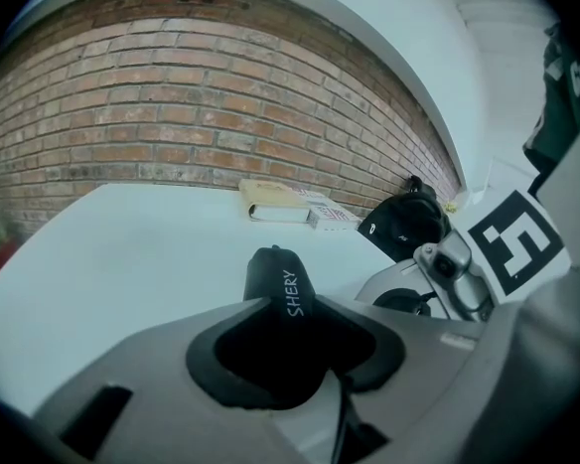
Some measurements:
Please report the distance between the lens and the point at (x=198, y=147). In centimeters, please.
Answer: approximately 36.7 cm
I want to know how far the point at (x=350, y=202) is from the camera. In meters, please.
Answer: approximately 0.715 m
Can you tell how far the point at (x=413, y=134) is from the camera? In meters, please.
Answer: approximately 0.641 m
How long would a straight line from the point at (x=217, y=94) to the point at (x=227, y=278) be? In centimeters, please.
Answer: approximately 48.3 cm
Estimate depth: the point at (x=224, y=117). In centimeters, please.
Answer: approximately 35.1 cm
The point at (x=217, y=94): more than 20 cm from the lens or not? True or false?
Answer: true
